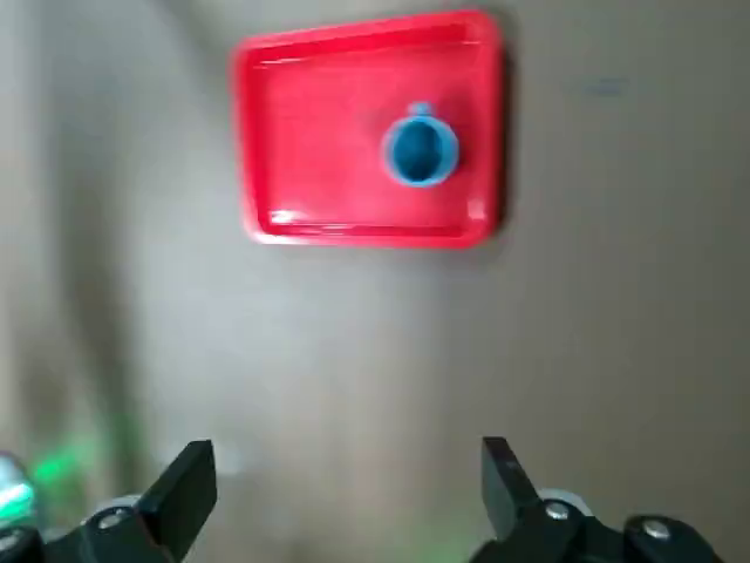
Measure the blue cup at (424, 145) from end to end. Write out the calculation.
Physical size: about 8.1 cm
Opposite edges: (393, 177), (446, 124)
Size in the image = sqrt((446 - 393)^2 + (177 - 124)^2) = 75 px
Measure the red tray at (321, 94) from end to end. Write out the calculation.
Physical size: about 33.5 cm
Opposite edges: (239, 129), (500, 129)
Size in the image = 500 - 239 = 261 px
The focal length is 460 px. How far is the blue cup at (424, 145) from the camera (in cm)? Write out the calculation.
Depth = focal length * physical size / size in the image = 460 * 8.1 / 75 = 49.7 cm
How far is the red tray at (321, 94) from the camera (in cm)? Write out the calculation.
Depth = focal length * physical size / size in the image = 460 * 33.5 / 261 = 59.0 cm
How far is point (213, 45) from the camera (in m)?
0.618
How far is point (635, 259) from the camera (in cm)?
52.4
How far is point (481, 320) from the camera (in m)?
0.595
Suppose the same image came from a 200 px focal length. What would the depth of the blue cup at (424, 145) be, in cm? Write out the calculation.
Depth = focal length * physical size / size in the image = 200 * 8.1 / 75 = 21.6 cm
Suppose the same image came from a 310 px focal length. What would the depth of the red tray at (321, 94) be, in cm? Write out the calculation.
Depth = focal length * physical size / size in the image = 310 * 33.5 / 261 = 39.8 cm
